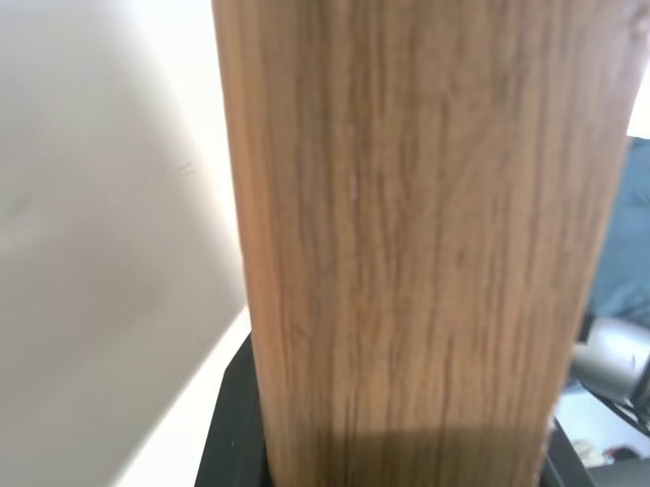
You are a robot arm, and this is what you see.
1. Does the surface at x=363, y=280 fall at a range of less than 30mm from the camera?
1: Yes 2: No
2
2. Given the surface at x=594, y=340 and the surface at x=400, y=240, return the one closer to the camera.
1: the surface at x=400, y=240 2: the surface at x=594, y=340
1
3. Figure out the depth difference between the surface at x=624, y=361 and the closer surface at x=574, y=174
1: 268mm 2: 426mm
1
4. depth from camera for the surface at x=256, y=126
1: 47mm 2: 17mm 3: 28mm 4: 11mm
1
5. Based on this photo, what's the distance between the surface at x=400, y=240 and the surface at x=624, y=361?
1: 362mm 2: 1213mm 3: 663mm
1
